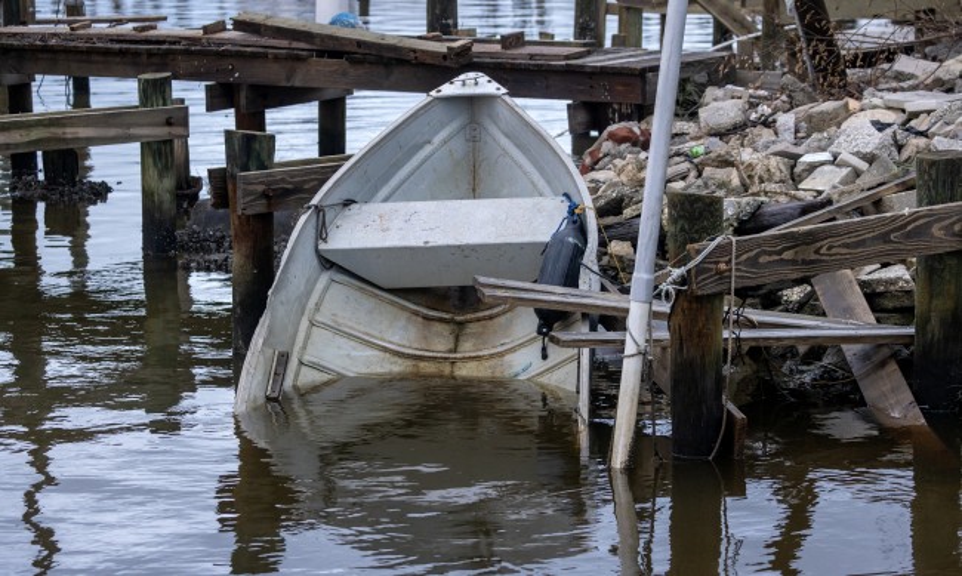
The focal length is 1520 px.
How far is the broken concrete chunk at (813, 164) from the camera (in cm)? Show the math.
Endpoints: (792, 176), (831, 153)
Real size ≈ 31.4 cm
Size in pixels = √((831 − 792)² + (176 − 153)²) = 45 px
Distance from the camera = focal length × real size / size in pixels = 1520 × 31.4 / 45 = 1060.6 cm
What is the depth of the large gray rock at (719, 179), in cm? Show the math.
Endpoints: (700, 178), (740, 179)
Real size ≈ 28.3 cm
Size in pixels = √((740 − 700)² + (179 − 178)²) = 40 px
Distance from the camera = focal length × real size / size in pixels = 1520 × 28.3 / 40 = 1075.4 cm
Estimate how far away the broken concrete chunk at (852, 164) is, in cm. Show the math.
Endpoints: (837, 156), (867, 169)
Real size ≈ 22.4 cm
Size in pixels = √((867 − 837)² + (169 − 156)²) = 33 px
Distance from the camera = focal length × real size / size in pixels = 1520 × 22.4 / 33 = 1031.8 cm
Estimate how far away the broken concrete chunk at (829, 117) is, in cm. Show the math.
Endpoints: (801, 122), (849, 107)
Real size ≈ 38.6 cm
Size in pixels = √((849 − 801)² + (122 − 107)²) = 50 px
Distance from the camera = focal length × real size / size in pixels = 1520 × 38.6 / 50 = 1173.4 cm
